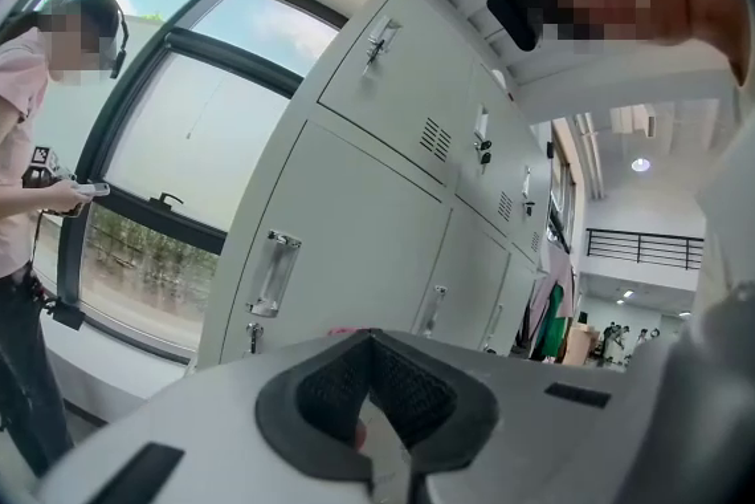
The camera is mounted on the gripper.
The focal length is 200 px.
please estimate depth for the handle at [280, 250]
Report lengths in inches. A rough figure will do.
9
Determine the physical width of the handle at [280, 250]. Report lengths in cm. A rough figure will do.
4
